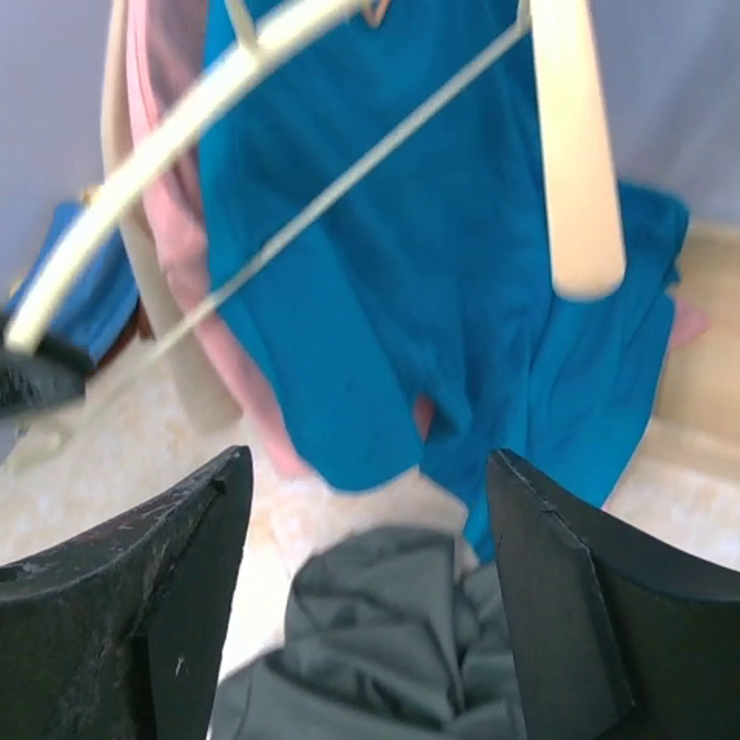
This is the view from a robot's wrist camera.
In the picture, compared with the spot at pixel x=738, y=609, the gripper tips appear higher.
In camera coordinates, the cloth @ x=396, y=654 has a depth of 47.3 cm.
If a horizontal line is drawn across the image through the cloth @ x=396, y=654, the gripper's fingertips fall above it.
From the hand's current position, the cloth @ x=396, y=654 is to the right.
